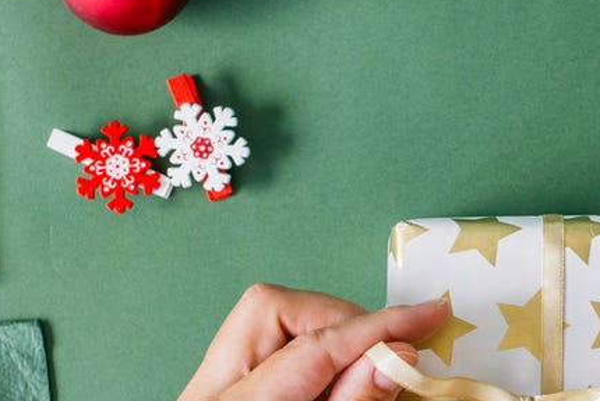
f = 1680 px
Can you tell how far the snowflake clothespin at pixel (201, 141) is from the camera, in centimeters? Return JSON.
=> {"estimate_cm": 72.5}
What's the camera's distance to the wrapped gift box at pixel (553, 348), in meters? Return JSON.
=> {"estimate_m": 0.641}
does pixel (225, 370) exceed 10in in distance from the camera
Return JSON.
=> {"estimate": true}
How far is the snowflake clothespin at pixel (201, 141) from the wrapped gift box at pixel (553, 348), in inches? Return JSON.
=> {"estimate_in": 7.6}
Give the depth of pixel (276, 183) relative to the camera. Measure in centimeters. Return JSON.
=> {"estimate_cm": 73.5}
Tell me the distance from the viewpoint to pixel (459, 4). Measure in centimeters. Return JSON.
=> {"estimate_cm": 73.5}
